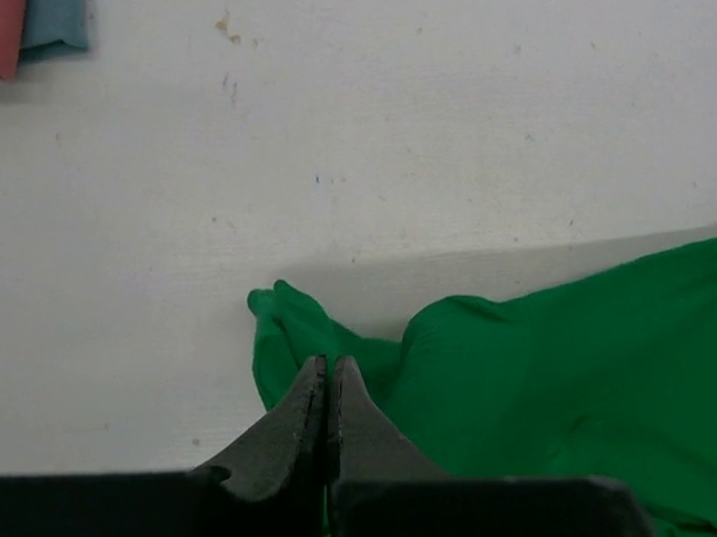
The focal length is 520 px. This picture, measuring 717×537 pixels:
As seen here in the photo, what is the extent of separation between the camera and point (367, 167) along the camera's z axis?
375 mm

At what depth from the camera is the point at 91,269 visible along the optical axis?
0.357 meters

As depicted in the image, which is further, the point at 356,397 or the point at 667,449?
the point at 667,449

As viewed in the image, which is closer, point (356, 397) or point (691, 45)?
point (356, 397)

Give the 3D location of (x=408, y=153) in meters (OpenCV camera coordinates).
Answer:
(0.036, -0.083, 0.377)

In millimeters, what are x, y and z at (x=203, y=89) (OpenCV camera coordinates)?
(-111, -127, 372)

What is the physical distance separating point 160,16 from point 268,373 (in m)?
0.266

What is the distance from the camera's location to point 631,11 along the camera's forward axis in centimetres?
39.7

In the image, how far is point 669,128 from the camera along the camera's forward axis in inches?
15.38

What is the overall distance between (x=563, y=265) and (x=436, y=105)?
149 mm

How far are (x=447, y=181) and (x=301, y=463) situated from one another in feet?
1.053

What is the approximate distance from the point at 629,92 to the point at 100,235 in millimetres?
401

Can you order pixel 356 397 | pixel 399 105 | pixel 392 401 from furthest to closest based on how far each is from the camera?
pixel 399 105 → pixel 392 401 → pixel 356 397

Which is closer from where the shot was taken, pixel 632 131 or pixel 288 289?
pixel 288 289

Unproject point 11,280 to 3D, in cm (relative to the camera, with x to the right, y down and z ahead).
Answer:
(-23.7, 0.8, 35.4)

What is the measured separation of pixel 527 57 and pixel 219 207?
253 millimetres

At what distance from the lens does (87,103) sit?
1.203 ft

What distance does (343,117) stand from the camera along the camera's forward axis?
377 mm

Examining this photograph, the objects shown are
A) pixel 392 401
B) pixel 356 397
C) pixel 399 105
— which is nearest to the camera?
pixel 356 397

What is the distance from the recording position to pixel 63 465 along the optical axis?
346 millimetres

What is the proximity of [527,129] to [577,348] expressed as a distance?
163 mm

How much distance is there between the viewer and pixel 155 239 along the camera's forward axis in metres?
0.362

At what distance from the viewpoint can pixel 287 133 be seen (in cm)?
37.3
